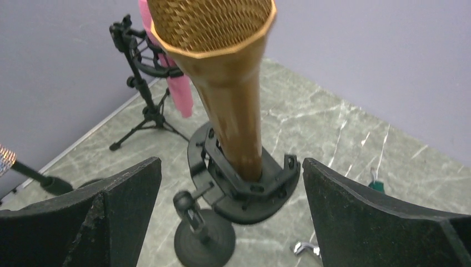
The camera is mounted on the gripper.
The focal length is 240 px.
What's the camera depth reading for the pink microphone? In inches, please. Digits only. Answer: 14.1
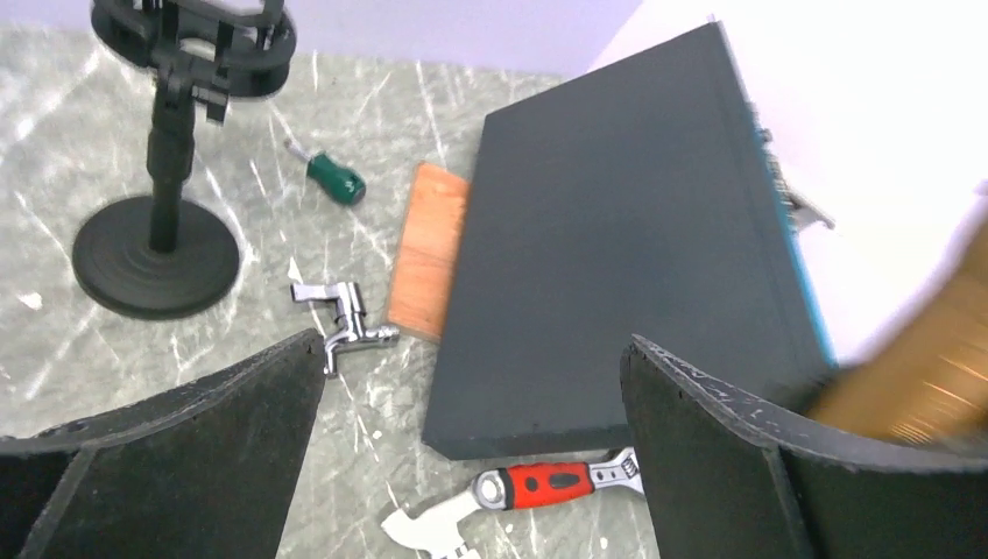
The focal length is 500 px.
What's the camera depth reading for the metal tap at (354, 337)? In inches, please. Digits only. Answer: 17.0
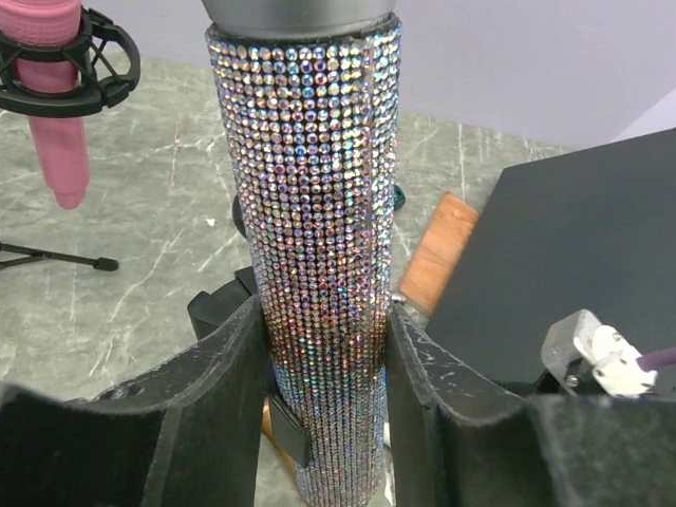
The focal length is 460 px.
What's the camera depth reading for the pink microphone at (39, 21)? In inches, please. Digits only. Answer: 9.2
